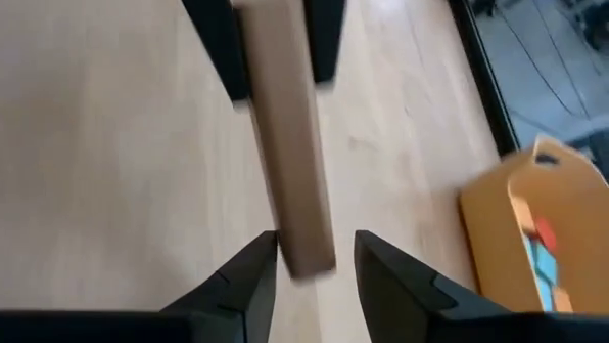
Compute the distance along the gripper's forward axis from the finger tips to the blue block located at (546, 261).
17.0 cm
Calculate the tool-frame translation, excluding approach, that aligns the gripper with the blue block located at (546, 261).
right 23.6 cm, then down 11.9 cm
